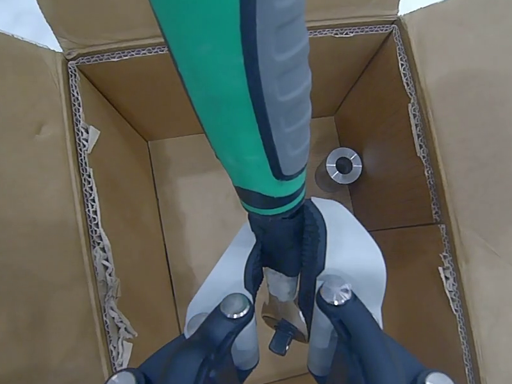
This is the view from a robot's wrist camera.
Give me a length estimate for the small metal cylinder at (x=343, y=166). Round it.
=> ~6 centimetres.
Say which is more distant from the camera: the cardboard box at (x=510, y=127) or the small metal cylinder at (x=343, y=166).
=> The small metal cylinder.
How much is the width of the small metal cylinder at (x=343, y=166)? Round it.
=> ~4 centimetres.
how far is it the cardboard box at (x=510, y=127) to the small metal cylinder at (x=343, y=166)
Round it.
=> ~16 centimetres.
